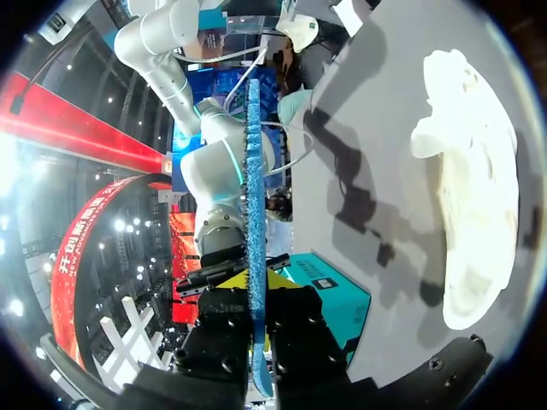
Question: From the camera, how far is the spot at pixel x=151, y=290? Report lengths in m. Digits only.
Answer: 4.75

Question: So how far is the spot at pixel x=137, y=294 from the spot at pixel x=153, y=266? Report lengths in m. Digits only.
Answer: 1.30

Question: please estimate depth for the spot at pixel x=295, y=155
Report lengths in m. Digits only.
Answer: 0.83

